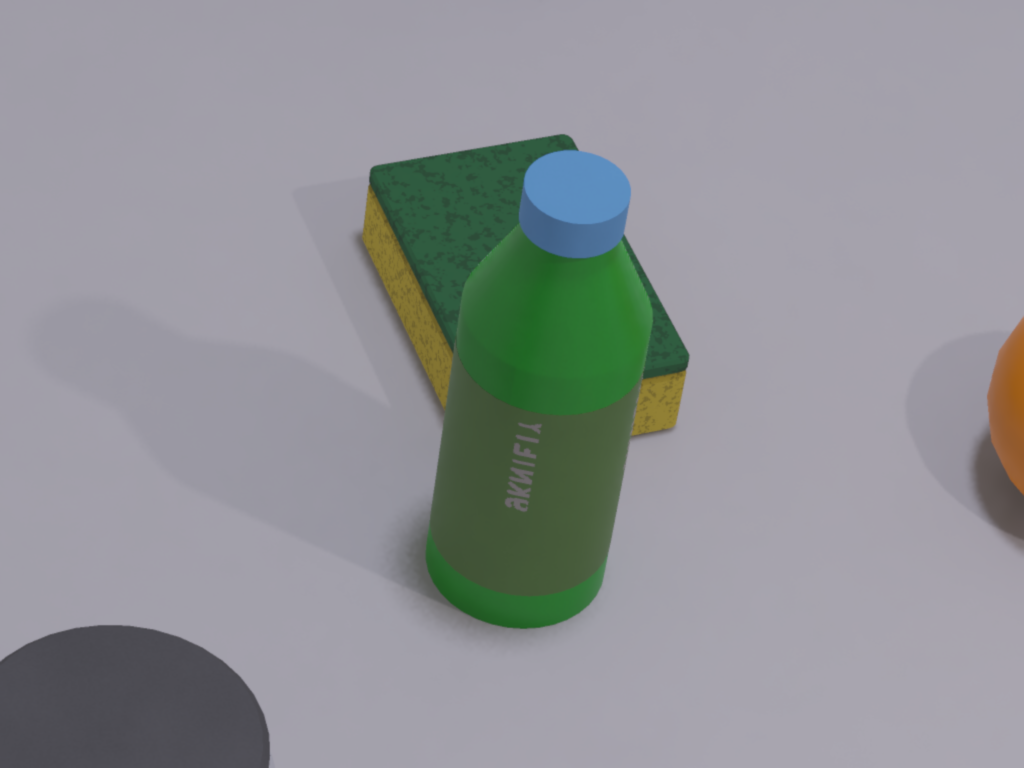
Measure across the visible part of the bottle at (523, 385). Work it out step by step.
Physical size ≈ 5.4 cm
Endpoints: (451, 372), (636, 406)
Size in the image = sqrt((636 - 451)^2 + (406 - 372)^2) = 188 px
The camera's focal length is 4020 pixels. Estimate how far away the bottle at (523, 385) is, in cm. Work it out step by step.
Depth = focal length * physical size / size in the image = 4020 * 5.4 / 188 = 115.5 cm
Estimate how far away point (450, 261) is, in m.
1.27
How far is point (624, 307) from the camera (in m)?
1.13
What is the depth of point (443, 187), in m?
1.29
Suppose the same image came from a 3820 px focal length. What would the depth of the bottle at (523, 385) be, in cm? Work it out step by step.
Depth = focal length * physical size / size in the image = 3820 * 5.4 / 188 = 109.7 cm
